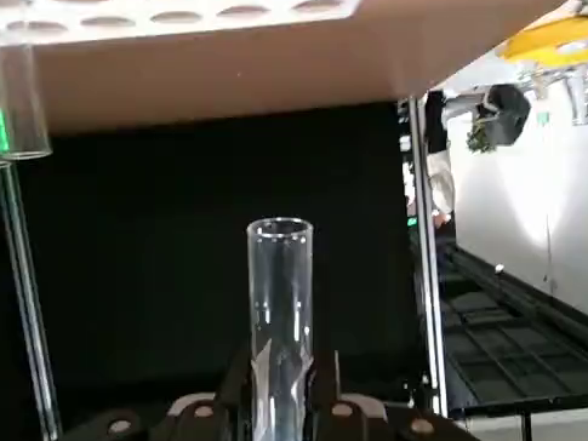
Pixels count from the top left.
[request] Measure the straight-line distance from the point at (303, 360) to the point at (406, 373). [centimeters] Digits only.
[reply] 133.0
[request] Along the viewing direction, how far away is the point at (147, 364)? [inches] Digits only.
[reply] 54.8
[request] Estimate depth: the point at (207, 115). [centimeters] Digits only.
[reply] 122.1
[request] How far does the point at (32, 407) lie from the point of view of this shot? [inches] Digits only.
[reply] 54.1
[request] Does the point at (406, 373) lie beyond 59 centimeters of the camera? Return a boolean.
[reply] True
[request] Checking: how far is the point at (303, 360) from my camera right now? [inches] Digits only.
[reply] 5.4
